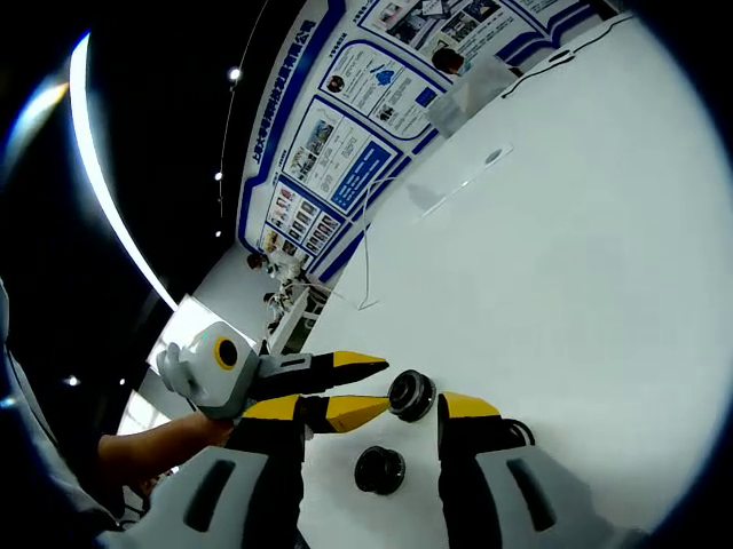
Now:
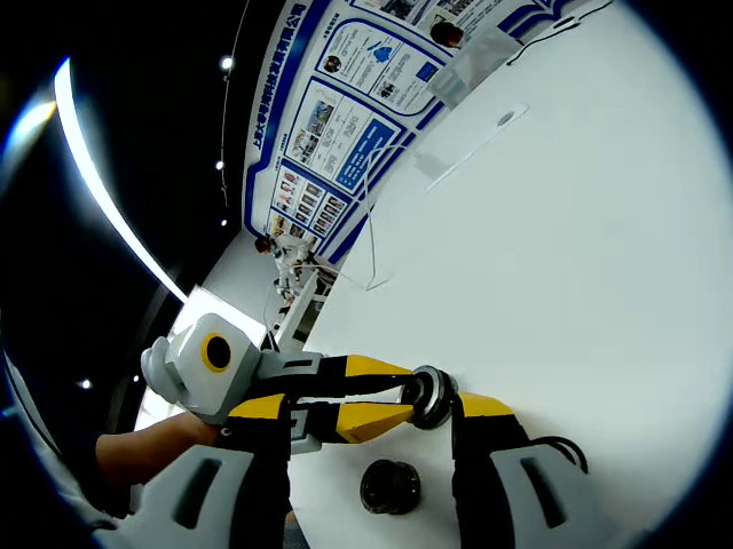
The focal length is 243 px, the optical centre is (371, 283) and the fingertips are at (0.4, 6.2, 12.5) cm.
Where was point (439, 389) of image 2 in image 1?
[420, 388]
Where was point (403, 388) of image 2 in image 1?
[391, 387]
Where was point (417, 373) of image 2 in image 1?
[403, 375]
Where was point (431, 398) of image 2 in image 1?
[413, 395]
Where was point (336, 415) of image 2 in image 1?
[325, 407]
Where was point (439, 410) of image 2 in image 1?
[419, 404]
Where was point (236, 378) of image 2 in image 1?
[241, 376]
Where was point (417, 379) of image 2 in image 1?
[403, 380]
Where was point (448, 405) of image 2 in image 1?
[428, 401]
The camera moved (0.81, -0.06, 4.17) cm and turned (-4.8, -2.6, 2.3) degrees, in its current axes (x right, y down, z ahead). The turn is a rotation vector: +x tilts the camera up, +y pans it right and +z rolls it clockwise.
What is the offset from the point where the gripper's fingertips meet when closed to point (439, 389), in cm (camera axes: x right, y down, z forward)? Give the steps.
Same point in image 1: (420, 388)
Lens distortion: small
Without the rotation = (420, 388) rotated by (4.8, 2.6, -2.3) degrees = (434, 363)
Disparity in y = 363 - 389 = -26 px
Pixels from centre = 363 - 283 = 80 px
Depth = (focal length * move down - pixels from centre * move ahead) / disparity = (243 * (-0.06) - 80 * 4.17) / (-26) = (-14.58 - 333.6) / (-26) = -348.18 / (-26) = 13.4 cm
Right of the camera ~ 4.2 cm
Down from the camera ~ 6.5 cm
From the fingertips = (right, down, depth) - fingertips = (4.2, 6.5, 13.4) - (0.4, 6.2, 12.5) = (3.8, 0.3, 0.9) cm
Is that point where the fingertips would close? maybe
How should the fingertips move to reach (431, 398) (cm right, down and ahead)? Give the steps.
Same point in image 1: (413, 395)
Lens distortion: small
Without the rotation = (413, 395) rotated by (4.8, 2.6, -2.3) degrees = (427, 370)
Disparity in y = 370 - 398 = -28 px
Pixels from centre = 370 - 283 = 87 px
Depth = (focal length * move down - pixels from centre * move ahead) / disparity = (243 * (-0.06) - 87 * 4.17) / (-28) = (-14.58 - 362.79) / (-28) = -377.37 / (-28) = 13.5 cm
Right of the camera ~ 3.7 cm
Down from the camera ~ 7.1 cm
From the fingertips = (right, down, depth) - fingertips = (3.7, 7.1, 13.5) - (0.4, 6.2, 12.5) = (3.3, 0.9, 1.0) cm
Is that point where the fingertips would close? maybe
